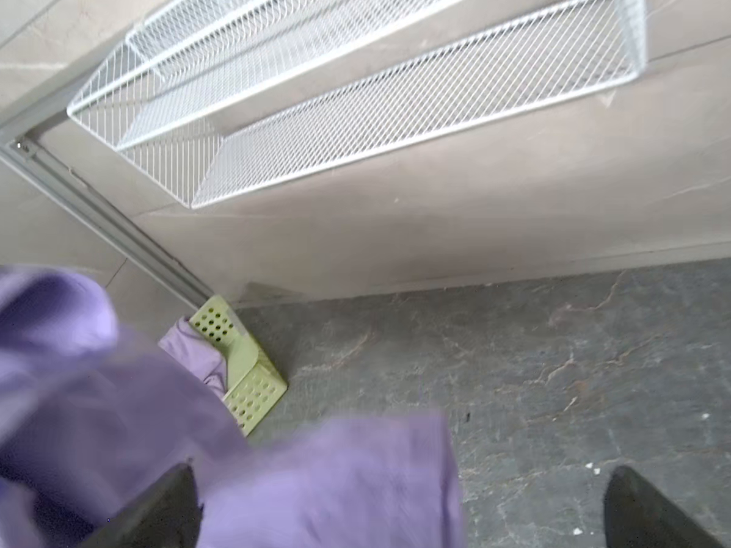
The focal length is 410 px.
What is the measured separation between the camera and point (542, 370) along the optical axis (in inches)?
17.61

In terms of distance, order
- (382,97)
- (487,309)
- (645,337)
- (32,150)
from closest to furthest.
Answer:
(382,97) < (645,337) < (487,309) < (32,150)

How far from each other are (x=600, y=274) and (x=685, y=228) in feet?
0.338

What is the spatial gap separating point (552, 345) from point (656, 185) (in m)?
0.197

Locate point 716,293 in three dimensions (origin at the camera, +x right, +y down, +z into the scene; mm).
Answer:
(368, 19, 396)

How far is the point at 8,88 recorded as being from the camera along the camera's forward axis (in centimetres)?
56.3

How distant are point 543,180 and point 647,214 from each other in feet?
0.408

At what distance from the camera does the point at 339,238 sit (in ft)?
2.029

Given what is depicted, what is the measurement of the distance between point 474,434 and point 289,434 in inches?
10.20

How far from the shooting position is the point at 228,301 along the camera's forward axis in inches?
34.29

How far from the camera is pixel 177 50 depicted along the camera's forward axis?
378 mm

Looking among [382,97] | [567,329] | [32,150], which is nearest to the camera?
[382,97]

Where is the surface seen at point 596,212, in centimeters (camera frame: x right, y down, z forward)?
(27.1, -6.8, 45.2)

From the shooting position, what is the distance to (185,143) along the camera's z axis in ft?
1.509

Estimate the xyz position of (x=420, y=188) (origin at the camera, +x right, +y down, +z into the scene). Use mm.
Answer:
(70, -101, 500)

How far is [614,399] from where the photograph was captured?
1.296 ft

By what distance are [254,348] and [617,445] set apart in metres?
0.456

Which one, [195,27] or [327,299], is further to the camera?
[327,299]

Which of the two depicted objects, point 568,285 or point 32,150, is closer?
point 568,285

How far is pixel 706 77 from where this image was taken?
31.4cm

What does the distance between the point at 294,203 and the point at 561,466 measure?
440 mm

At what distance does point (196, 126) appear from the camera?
0.472 meters

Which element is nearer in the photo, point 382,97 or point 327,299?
point 382,97
